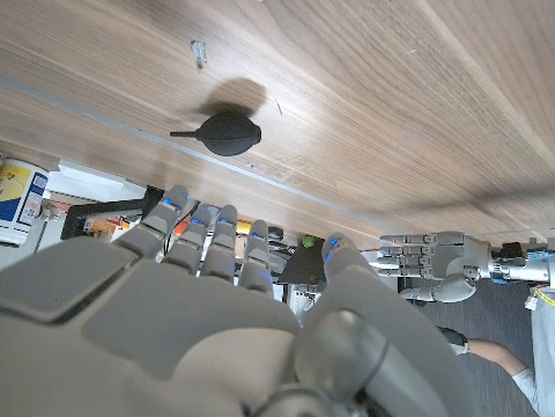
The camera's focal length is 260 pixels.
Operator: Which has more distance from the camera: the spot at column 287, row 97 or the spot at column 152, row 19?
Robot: The spot at column 287, row 97
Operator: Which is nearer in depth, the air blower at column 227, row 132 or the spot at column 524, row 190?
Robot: The air blower at column 227, row 132
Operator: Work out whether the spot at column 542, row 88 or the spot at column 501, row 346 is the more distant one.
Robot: The spot at column 501, row 346
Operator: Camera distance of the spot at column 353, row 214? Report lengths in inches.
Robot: 25.9 inches
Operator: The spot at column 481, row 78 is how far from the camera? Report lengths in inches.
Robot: 9.9 inches
